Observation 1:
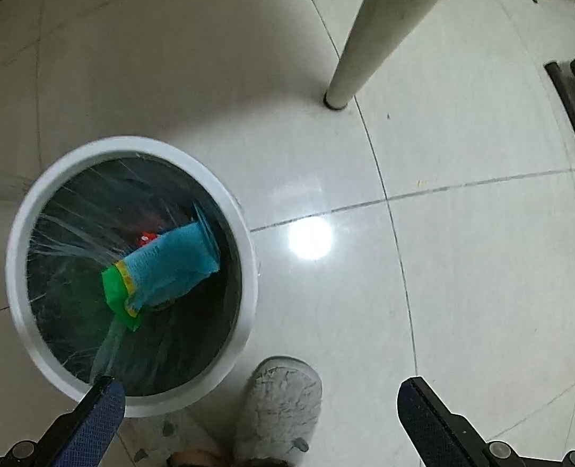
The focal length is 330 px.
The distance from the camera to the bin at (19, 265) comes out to 229 mm.
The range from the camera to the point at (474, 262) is 531 mm.
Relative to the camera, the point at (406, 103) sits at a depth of 521 mm.
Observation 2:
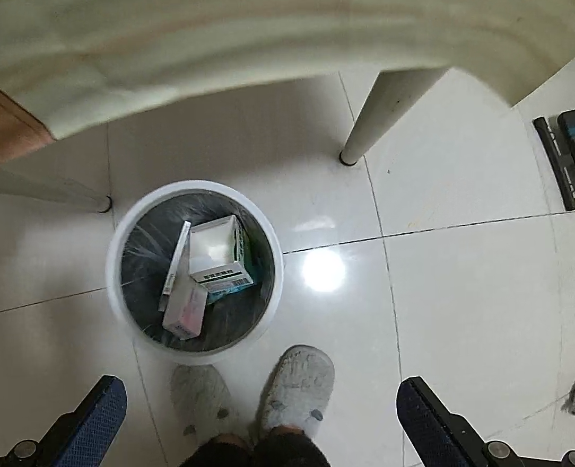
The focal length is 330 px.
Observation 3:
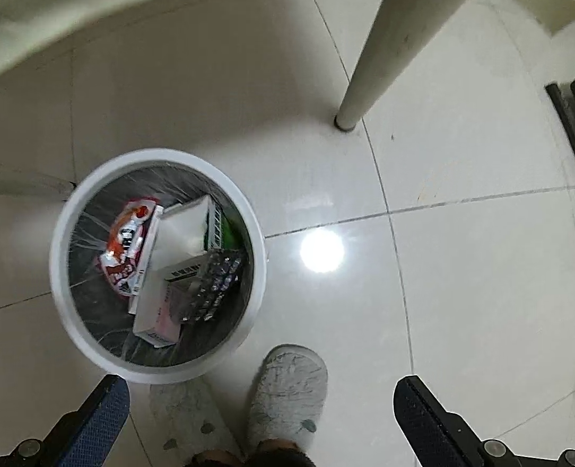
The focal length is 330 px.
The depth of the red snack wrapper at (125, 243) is 390 mm.
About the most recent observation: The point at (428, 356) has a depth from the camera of 566 mm.
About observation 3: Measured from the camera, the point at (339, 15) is 594 mm away.
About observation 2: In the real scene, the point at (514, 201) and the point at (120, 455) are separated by 1214 mm, point to point.
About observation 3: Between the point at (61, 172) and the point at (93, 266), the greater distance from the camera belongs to the point at (61, 172).
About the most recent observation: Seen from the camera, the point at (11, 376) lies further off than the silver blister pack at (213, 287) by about 164 mm.
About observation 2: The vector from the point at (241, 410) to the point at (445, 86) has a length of 947 mm.
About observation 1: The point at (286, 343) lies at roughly 495 mm from the camera.
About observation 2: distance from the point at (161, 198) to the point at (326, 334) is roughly 432 mm
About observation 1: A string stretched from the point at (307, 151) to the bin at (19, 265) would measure 417 mm.
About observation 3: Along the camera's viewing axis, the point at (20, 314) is 518 mm out.
